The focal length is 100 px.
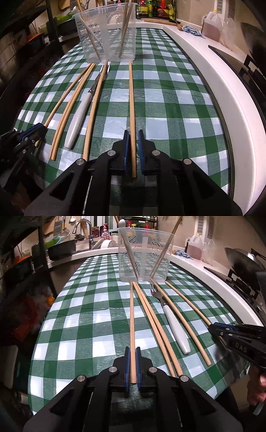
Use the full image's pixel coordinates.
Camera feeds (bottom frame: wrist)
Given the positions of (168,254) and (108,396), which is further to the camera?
(168,254)

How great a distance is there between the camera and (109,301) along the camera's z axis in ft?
0.654

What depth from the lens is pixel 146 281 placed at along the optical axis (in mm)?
272

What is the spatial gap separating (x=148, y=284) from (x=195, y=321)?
0.510 feet

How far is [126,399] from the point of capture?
89 millimetres

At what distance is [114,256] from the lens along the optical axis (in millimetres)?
533

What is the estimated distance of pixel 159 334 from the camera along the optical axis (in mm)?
145

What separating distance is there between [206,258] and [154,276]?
73.4cm

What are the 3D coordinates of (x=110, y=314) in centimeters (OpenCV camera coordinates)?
(-4.0, -1.7, 17.5)

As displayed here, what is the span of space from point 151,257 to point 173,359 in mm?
244

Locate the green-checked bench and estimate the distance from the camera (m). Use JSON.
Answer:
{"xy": [83, 315], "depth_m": 0.169}

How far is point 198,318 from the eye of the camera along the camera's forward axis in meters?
0.180

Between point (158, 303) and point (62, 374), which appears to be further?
point (158, 303)

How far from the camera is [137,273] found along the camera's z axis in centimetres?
25.2

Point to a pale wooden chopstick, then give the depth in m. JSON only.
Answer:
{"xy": [131, 322], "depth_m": 0.159}

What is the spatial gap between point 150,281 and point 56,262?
0.694 m

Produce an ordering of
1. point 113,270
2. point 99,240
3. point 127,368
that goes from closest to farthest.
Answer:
1. point 127,368
2. point 113,270
3. point 99,240

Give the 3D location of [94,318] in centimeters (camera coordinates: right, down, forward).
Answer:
(-6.6, -0.9, 16.6)

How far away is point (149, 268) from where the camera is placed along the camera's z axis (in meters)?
0.248
